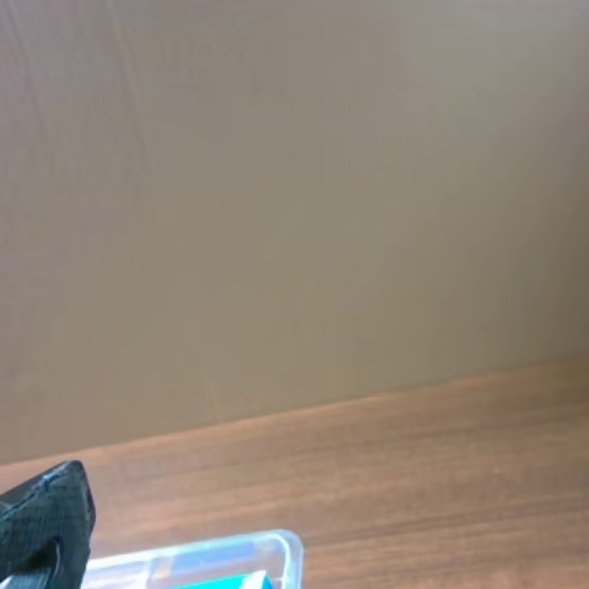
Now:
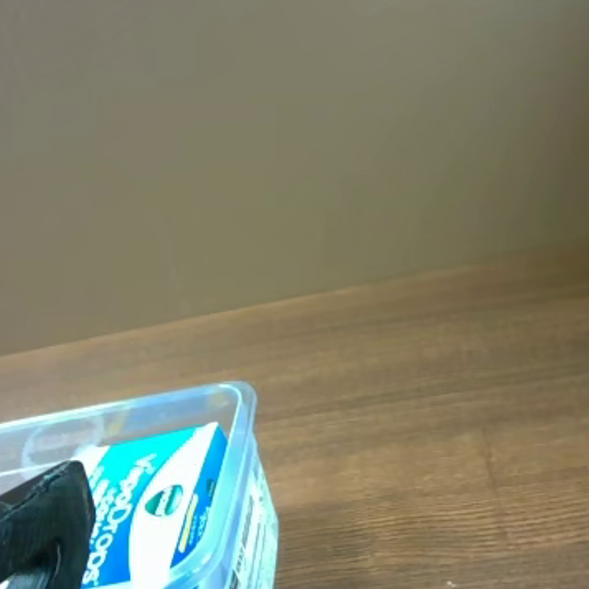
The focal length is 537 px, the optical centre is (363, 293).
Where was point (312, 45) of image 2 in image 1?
[346, 177]
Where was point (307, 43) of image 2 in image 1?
[342, 176]
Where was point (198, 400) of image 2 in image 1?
[245, 545]
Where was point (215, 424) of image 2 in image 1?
[263, 573]
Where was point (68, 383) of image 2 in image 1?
[107, 493]
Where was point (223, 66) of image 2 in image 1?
[264, 196]
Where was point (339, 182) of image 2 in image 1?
[369, 297]
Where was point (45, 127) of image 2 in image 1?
[99, 251]
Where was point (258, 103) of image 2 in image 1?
[295, 227]
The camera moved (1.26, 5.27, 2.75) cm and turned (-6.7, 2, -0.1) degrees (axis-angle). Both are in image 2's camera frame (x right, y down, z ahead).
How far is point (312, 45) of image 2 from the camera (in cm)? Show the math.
Match in image 1: (346, 177)
Lens distortion: small
Without the rotation = (346, 177) rotated by (6.7, -2, 0.1) degrees = (327, 109)
Parallax in y = 109 - 45 = 64 px
Pixels from centre = 109 - 293 = -184 px
Depth = (focal length * move down - pixels from centre * move ahead) / parallax = (537 * 5.27 - (-184) * 2.75) / 64 = (2829.99 - (-506)) / 64 = 3335.99 / 64 = 52.1 cm
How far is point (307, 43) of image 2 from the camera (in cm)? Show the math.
Match in image 1: (342, 176)
Lens distortion: small
Without the rotation = (342, 176) rotated by (6.7, -2, 0.1) degrees = (322, 108)
Parallax in y = 108 - 43 = 65 px
Pixels from centre = 108 - 293 = -185 px
Depth = (focal length * move down - pixels from centre * move ahead) / parallax = (537 * 5.27 - (-185) * 2.75) / 65 = (2829.99 - (-508.75)) / 65 = 3338.74 / 65 = 51.4 cm
